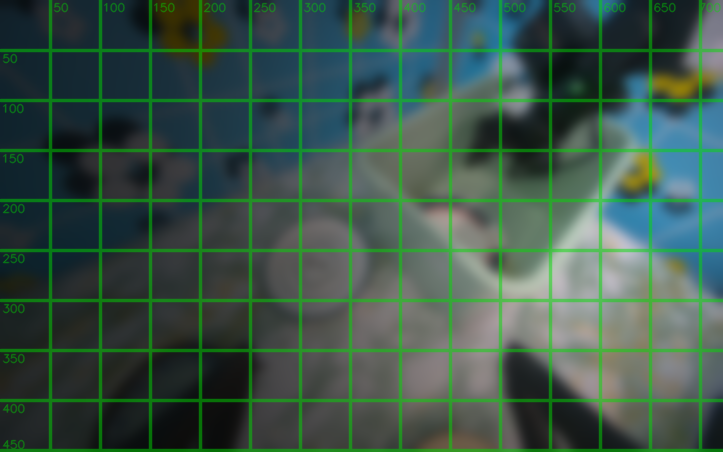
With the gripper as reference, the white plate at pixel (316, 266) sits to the left.
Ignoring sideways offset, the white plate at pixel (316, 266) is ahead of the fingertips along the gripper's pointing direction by 29.0 centimeters.
